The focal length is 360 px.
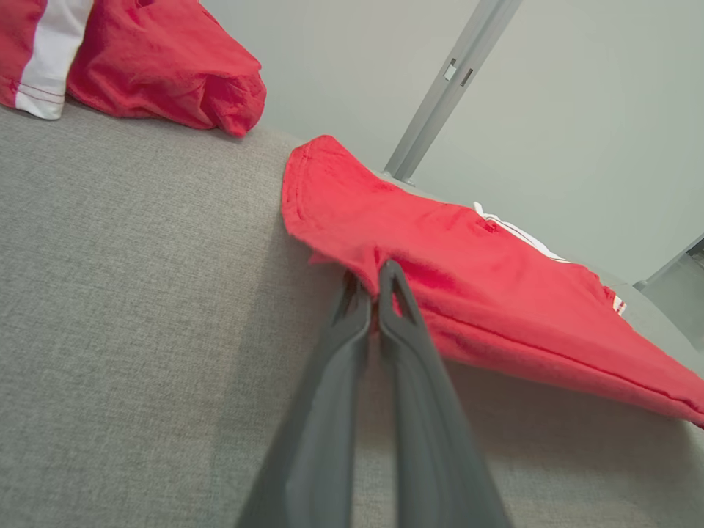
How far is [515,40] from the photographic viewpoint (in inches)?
24.62

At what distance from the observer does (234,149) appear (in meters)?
0.311

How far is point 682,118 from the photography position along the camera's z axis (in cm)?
73.8

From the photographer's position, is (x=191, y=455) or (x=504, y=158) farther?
(x=504, y=158)

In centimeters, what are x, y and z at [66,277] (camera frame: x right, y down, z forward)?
(-13.3, 0.6, 16.7)

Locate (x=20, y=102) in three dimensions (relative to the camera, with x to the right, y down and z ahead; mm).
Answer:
(-214, -104, 223)

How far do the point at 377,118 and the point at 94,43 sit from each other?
1.843ft

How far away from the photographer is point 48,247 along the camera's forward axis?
17.2 centimetres

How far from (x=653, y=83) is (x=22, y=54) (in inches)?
38.57

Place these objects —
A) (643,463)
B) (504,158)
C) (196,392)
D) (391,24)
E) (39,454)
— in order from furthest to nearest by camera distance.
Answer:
(504,158) > (391,24) > (643,463) > (196,392) > (39,454)

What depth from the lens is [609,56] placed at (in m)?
0.643

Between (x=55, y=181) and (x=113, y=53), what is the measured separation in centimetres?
11.2

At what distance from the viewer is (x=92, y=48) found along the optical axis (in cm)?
24.8

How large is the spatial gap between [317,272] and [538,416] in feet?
0.579

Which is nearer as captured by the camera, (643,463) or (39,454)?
(39,454)

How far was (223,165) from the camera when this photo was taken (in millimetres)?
283

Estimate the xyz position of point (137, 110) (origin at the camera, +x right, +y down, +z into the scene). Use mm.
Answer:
(-164, -118, 271)

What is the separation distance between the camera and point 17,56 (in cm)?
21.6

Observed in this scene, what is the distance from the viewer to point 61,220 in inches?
7.29

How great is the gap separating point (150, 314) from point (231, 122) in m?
0.198

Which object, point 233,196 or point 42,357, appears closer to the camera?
point 42,357

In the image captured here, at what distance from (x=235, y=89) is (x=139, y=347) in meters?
0.221

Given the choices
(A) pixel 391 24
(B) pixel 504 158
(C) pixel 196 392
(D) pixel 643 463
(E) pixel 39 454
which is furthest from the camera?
(B) pixel 504 158
